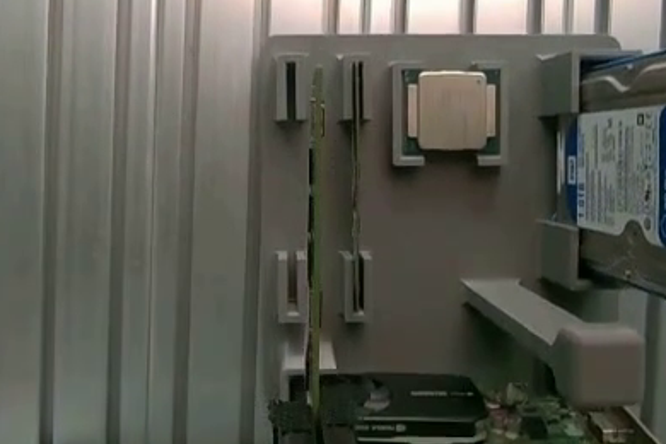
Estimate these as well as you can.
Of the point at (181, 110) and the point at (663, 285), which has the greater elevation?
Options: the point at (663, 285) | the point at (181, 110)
the point at (663, 285)
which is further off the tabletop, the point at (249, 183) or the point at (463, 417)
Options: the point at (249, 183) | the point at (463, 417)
the point at (463, 417)
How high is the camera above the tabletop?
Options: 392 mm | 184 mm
392 mm
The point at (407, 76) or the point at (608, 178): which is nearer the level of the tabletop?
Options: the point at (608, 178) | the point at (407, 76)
the point at (407, 76)
